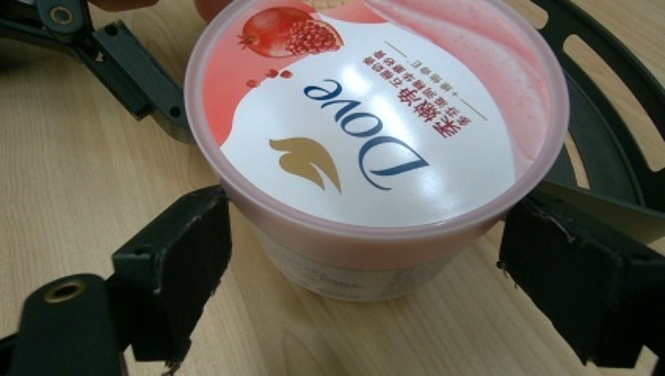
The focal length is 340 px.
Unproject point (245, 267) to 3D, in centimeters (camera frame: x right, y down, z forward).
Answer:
(-4.2, 3.9, 16.5)

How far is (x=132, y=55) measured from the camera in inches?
4.12

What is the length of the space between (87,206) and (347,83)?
171mm

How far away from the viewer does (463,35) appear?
0.08m

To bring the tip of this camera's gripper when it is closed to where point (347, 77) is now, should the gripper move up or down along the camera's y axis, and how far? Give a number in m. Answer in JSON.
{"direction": "up", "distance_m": 0.031}

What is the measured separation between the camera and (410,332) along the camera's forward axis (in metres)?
0.15

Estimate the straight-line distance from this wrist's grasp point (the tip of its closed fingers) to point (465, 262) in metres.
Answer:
0.09

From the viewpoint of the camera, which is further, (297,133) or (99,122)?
(99,122)

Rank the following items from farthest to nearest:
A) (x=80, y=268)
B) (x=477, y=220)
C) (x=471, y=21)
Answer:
(x=80, y=268) > (x=471, y=21) > (x=477, y=220)

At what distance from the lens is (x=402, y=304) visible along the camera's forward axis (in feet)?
0.52

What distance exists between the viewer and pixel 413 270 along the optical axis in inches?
3.14

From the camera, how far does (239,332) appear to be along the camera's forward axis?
149mm

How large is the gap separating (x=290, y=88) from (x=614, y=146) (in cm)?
23.1

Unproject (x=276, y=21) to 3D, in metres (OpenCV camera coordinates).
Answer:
(-0.013, -0.041, 0.083)

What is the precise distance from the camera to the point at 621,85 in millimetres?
246

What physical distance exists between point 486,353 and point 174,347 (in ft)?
0.45

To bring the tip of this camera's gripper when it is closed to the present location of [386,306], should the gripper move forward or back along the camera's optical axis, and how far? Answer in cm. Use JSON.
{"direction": "forward", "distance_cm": 4.6}

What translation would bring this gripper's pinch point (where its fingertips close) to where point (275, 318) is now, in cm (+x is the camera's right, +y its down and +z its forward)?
(-3.4, 5.3, 4.1)

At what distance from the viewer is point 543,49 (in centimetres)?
7.8

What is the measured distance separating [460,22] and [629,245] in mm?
60

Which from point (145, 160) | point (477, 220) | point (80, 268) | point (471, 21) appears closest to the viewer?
point (477, 220)

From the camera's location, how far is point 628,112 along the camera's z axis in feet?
0.75

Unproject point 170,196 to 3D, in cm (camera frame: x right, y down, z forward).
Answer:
(-8.7, 0.5, 18.4)

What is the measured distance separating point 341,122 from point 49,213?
0.18 metres

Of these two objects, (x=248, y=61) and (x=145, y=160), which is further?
(x=145, y=160)

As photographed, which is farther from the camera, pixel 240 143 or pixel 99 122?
pixel 99 122

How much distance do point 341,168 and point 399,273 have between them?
31 mm
